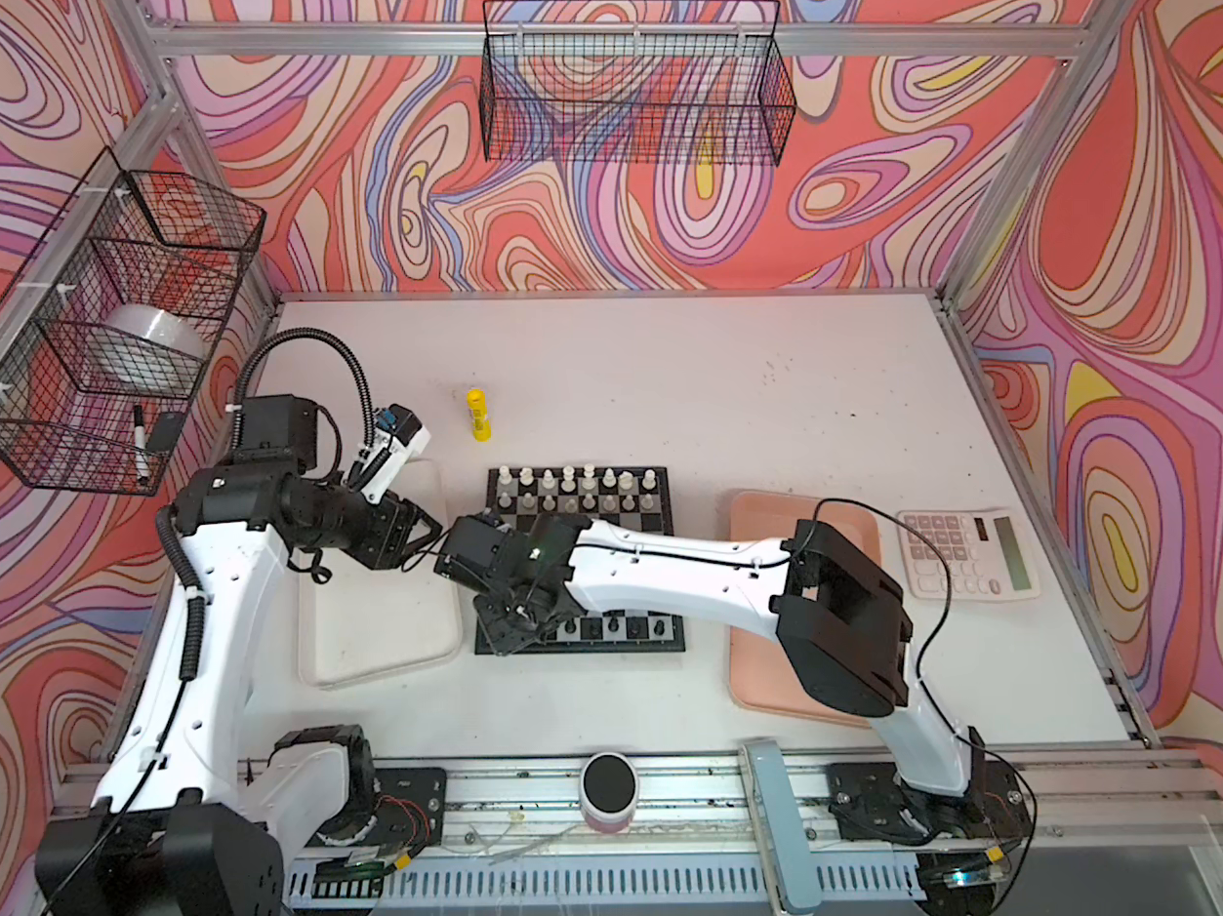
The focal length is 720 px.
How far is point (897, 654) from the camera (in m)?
0.524
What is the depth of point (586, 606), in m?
0.606
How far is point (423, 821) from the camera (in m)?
0.734
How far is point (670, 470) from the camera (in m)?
1.008
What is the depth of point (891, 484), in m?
1.005
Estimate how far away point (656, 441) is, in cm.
105.0
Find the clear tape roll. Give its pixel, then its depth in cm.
(173, 330), 74.6 cm
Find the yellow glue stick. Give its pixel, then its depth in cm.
(476, 398), 98.9 cm
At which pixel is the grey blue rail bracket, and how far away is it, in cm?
(777, 829), 69.0 cm
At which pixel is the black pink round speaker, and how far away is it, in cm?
(608, 783), 71.8 cm
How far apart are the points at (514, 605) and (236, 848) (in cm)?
26.9
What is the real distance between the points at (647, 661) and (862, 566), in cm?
40.2
